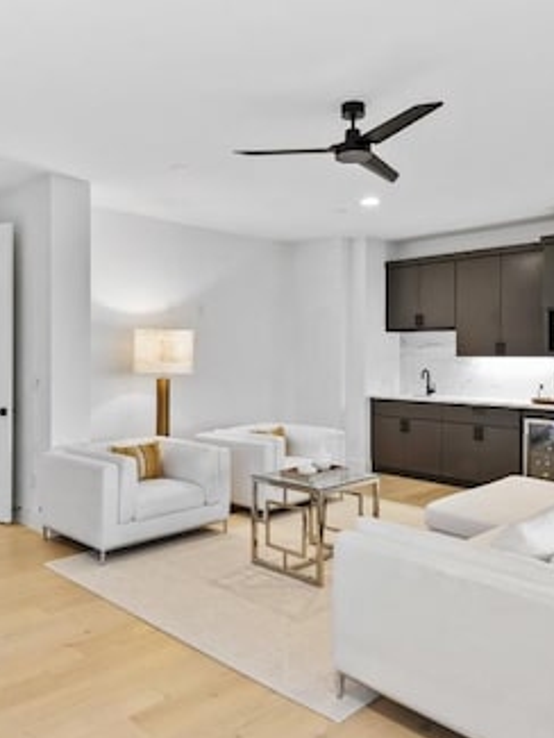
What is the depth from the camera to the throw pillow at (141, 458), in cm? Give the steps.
Edge pixels: (111, 451), (161, 451)
Physical size across the line of sight ≈ 37.5 cm
Apparent size = 161 - 111 = 50 px
Focal length ≈ 660 px
Depth = focal length * physical size / apparent size = 660 * 37.5 / 50 = 495.0 cm
